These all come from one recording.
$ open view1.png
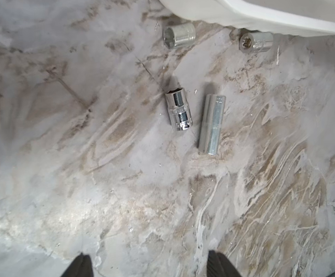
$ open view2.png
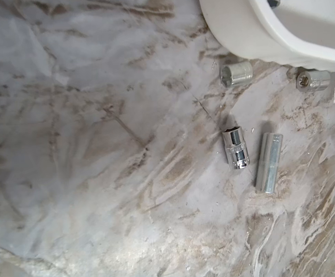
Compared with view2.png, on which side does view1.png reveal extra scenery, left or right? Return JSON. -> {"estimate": "right"}
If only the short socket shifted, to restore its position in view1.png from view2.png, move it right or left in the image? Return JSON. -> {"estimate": "left"}
